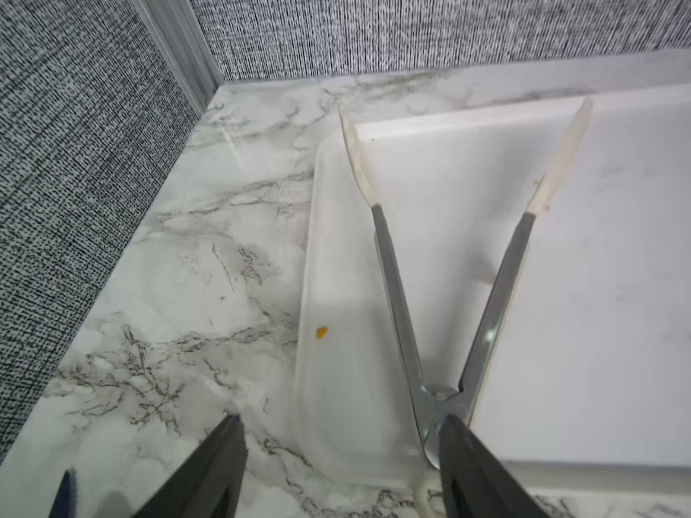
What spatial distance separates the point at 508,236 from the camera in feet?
0.688

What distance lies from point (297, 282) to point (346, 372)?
7.1 cm

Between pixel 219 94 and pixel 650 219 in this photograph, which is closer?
pixel 650 219

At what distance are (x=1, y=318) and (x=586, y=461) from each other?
0.400 m

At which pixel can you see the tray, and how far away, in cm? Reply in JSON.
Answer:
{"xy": [606, 292], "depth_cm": 18.3}

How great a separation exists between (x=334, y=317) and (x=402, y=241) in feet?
0.242

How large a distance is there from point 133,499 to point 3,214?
23.3 cm

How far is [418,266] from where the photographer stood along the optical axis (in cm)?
20.6

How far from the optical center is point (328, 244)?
22.5cm

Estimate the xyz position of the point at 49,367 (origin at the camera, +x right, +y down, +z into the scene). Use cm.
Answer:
(-26.8, 9.2, 24.9)

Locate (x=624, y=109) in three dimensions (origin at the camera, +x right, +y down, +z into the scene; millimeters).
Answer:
(238, -120, 258)

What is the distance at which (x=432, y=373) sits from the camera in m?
0.171

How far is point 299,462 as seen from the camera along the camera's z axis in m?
0.157

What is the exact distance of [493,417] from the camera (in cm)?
15.7

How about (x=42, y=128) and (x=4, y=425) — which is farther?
(x=42, y=128)

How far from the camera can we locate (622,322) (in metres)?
0.173

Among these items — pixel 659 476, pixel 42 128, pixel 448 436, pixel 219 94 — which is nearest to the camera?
pixel 448 436

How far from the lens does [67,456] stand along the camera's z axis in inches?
6.74
